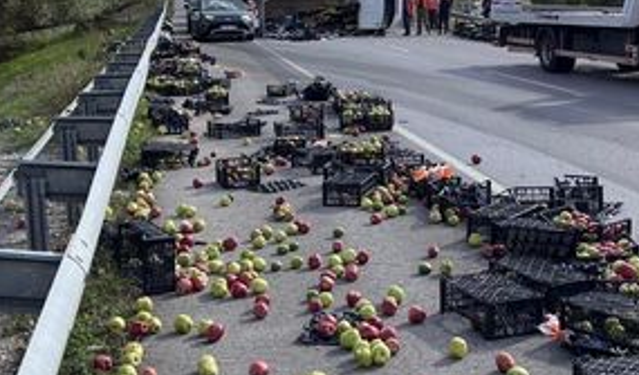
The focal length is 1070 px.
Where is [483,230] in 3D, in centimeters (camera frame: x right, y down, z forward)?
(125, 33, 812)

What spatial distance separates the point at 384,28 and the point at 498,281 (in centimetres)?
3464

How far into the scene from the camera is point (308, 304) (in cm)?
691

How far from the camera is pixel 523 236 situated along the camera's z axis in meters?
7.43

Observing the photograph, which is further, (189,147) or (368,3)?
(368,3)

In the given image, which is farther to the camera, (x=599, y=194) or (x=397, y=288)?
(x=599, y=194)

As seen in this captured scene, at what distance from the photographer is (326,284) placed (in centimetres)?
709

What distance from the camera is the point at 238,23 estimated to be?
37121mm

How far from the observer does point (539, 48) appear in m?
23.9

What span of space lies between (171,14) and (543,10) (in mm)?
21193

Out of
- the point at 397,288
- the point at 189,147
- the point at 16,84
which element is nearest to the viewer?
the point at 397,288

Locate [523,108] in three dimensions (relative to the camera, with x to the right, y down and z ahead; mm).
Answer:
(3206, -1230, 16544)

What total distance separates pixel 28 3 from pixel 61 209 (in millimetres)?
25651

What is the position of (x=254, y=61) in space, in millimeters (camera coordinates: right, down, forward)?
(-1683, -3283, 27951)

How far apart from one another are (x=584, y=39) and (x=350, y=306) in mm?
16437

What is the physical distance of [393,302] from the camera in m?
6.69

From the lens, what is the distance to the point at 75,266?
13.3 ft

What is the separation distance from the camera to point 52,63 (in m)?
29.0

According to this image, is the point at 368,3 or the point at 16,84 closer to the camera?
the point at 16,84

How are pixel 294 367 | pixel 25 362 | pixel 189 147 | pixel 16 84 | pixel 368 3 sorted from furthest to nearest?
1. pixel 368 3
2. pixel 16 84
3. pixel 189 147
4. pixel 294 367
5. pixel 25 362

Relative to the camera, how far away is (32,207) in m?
6.12

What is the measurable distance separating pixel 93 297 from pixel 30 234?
2.75 feet

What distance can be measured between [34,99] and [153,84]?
2.11 m
